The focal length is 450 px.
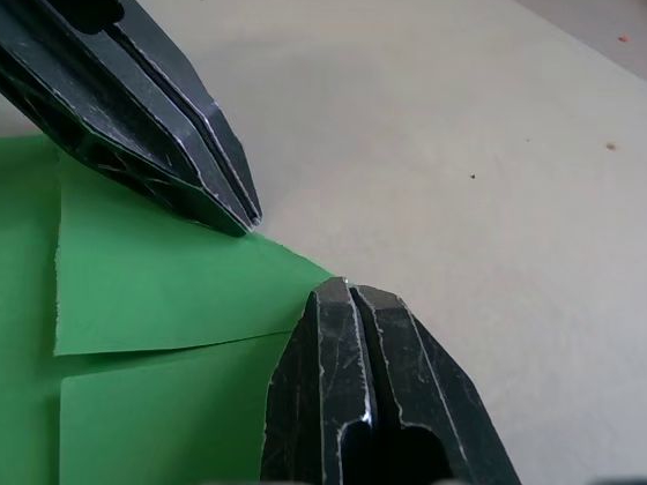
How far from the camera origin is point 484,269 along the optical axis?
0.115 m

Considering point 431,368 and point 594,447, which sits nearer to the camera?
point 431,368

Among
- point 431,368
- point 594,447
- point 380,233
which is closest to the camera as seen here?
point 431,368

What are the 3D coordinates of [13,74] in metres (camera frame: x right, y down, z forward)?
(-0.064, -0.035, 0.092)

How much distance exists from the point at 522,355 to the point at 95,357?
9.0 cm

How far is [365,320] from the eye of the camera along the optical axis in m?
0.077

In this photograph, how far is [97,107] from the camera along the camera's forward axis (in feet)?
0.318

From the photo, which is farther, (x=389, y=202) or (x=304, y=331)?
(x=389, y=202)

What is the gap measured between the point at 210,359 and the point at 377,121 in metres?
0.093

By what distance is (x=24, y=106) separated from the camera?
100mm

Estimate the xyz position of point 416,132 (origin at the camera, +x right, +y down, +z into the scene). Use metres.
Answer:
(0.030, -0.035, 0.145)

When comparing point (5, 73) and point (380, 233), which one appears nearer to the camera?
point (5, 73)

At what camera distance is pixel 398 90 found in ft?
0.519

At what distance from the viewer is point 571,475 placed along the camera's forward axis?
86mm

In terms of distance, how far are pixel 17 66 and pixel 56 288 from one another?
0.154ft

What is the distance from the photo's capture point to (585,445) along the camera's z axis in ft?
0.293

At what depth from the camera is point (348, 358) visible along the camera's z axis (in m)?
0.067

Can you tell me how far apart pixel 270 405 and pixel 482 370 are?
0.170 feet

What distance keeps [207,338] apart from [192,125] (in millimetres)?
48

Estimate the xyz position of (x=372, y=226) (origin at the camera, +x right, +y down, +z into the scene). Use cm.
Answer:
(1.3, -0.4, 12.1)

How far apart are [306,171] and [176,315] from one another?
0.055 meters

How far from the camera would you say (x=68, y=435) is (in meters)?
0.082

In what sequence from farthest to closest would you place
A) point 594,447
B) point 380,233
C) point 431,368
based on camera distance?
point 380,233
point 594,447
point 431,368
